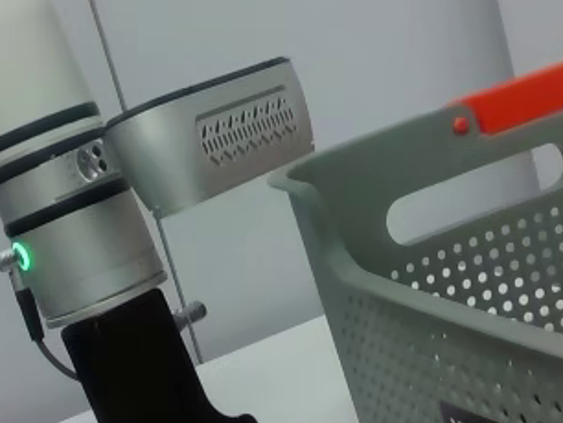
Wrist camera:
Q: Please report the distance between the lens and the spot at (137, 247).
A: 49.9 cm
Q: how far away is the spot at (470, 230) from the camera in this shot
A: 62.6 cm
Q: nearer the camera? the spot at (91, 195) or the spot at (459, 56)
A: the spot at (91, 195)
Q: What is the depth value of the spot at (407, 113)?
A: 98.5 cm
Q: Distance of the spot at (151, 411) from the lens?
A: 49.4 cm
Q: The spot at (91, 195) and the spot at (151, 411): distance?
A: 10.0 cm
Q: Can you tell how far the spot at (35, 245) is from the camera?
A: 48.9 cm
